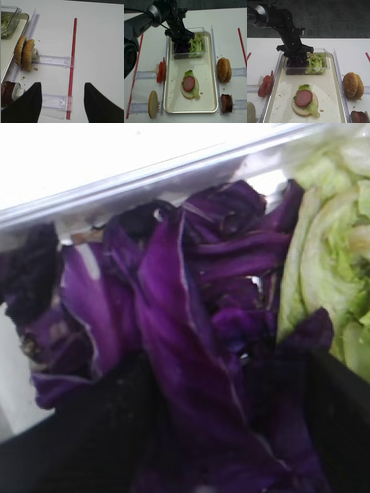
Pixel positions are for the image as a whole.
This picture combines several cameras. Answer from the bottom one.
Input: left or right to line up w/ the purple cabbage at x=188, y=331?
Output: left
